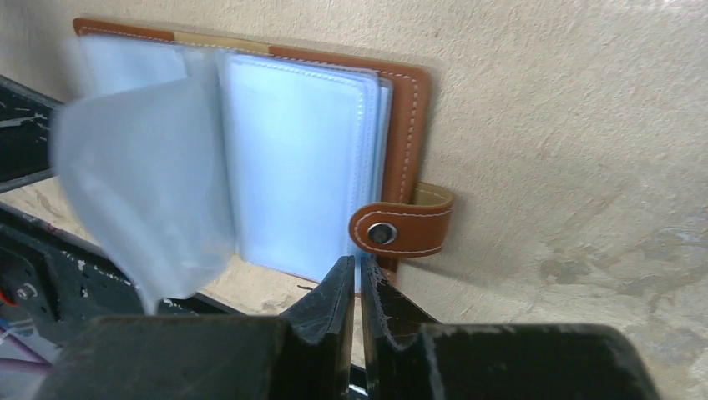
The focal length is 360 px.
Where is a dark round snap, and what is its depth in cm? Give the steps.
Pixel: (381, 232)
Edges: (367, 233), (396, 233)
Apparent size = 396 − 367 = 29 px
Actual size ≈ 1.0 cm
Distance = focal length × actual size ÷ apparent size = 360 × 1.0 ÷ 29 = 12.4 cm
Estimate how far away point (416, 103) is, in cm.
12.1
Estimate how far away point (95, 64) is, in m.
0.16
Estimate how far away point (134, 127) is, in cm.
12.0
